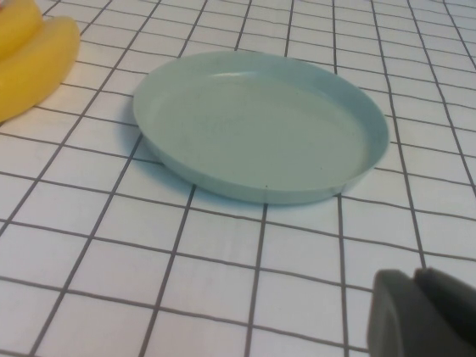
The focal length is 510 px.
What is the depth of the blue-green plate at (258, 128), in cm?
37.3
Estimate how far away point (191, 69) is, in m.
0.44
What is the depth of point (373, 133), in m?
0.40
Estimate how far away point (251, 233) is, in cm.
32.5
